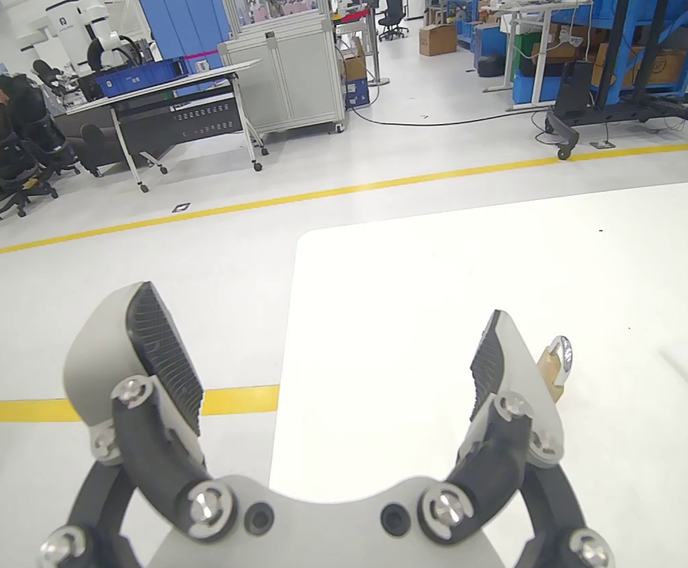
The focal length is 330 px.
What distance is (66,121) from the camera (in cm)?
296.7

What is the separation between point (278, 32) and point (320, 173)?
1.22m

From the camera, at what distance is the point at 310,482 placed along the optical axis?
0.26 m

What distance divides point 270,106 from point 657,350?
319.6 cm

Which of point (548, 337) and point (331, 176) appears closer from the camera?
point (548, 337)

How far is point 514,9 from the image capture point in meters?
2.42

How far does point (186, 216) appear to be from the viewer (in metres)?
2.24

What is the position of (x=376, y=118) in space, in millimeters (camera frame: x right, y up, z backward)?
(313, 1596, -3162)

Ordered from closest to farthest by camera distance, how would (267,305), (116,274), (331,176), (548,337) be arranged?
(548,337), (267,305), (116,274), (331,176)

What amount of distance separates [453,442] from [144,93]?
290.8 cm

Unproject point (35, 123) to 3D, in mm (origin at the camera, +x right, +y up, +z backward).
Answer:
(-3155, 1657, -3044)

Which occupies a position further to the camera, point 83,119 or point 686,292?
point 83,119

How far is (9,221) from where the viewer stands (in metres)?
2.79

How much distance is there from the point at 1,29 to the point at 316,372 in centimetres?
703.4

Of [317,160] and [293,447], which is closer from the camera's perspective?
[293,447]

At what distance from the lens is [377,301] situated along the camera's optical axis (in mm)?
384

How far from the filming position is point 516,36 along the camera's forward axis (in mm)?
3052

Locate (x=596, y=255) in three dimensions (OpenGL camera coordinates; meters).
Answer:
(0.308, 0.035, -0.395)

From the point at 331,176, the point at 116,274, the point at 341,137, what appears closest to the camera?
the point at 116,274

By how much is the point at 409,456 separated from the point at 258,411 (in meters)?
0.95

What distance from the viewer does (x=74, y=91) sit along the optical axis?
2.82 meters

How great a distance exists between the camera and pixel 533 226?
1.469 feet

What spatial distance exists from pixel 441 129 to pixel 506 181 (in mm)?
1018
